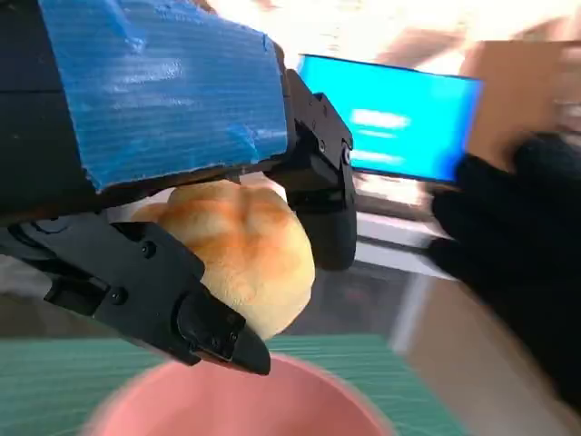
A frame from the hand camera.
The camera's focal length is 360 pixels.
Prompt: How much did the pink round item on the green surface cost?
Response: The photo can't show what it cost, so I can't tell.

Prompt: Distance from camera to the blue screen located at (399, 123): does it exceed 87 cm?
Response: yes

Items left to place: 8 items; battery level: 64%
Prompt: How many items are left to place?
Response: 8 items

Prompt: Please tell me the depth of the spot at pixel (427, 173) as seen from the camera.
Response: 116.2 cm

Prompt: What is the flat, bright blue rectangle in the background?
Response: A lit screen

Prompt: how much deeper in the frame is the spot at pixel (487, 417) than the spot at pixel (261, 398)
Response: 110.9 cm

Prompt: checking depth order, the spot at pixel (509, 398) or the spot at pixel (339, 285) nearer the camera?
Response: the spot at pixel (339, 285)

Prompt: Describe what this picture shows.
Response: A black robotic gripper with blue tape on it holds a golden-brown bread roll above a pink round dish on a green surface, with a bright blue screen in the blurry background.

